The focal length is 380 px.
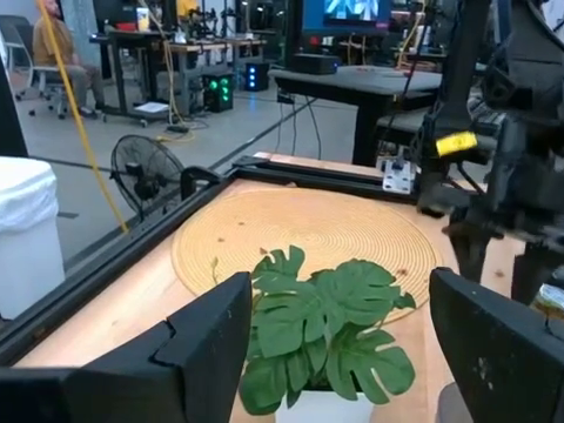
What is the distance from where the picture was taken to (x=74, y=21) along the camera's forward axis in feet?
13.312

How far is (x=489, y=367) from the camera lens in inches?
2.94

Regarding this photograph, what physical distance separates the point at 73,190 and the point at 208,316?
301.8 centimetres

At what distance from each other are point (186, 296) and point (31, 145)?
385.3 cm

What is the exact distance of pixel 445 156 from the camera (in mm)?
633

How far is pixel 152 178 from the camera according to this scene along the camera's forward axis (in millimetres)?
1942

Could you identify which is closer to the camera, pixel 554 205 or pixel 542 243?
pixel 554 205

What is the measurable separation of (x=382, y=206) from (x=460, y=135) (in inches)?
6.61

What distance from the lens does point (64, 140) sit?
3.720 meters

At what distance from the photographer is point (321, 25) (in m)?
1.161

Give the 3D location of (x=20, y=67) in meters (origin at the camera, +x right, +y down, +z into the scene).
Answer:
(-3.055, -1.685, 4.602)

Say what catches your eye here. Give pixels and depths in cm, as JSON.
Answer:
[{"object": "small potted plant", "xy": [324, 329], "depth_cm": 20.8}, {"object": "round woven mat", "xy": [311, 229], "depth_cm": 57.1}]

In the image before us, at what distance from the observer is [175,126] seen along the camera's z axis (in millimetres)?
4265

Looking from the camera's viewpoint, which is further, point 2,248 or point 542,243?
point 2,248

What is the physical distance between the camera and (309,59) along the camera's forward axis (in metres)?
1.162

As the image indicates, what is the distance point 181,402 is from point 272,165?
73.5cm

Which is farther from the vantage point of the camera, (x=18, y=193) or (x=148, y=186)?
(x=148, y=186)

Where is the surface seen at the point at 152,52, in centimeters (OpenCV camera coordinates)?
(-140.5, -172.9, 421.1)
